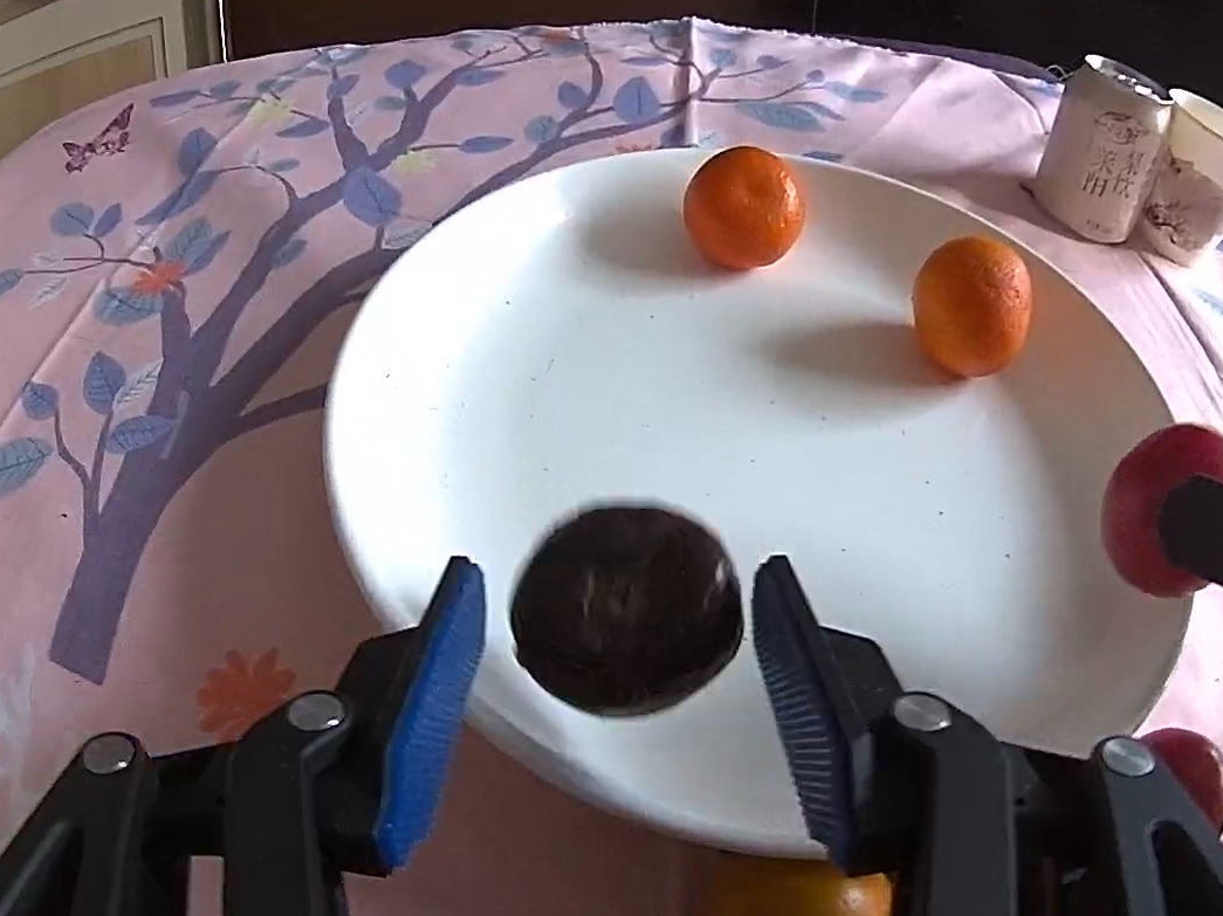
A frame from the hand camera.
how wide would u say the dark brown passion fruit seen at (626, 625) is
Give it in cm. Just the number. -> 3.8
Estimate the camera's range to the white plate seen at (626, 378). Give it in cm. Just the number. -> 22.5
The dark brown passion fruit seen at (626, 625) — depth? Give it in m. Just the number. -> 0.109
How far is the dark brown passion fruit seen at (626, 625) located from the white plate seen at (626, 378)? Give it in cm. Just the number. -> 12.3
